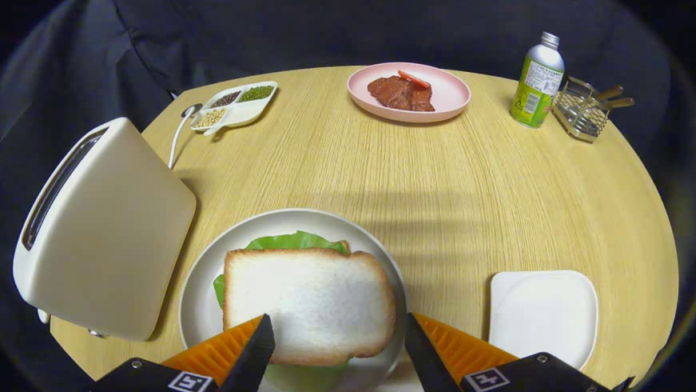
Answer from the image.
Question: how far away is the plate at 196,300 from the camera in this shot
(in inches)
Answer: 7.7in

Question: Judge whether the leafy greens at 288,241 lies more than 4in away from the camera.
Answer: Yes

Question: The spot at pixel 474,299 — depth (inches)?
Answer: 8.0in

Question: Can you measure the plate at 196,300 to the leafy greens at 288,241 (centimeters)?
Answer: 11.3cm

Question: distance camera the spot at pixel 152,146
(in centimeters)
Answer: 43.0cm

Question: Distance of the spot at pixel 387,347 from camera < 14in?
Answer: Yes

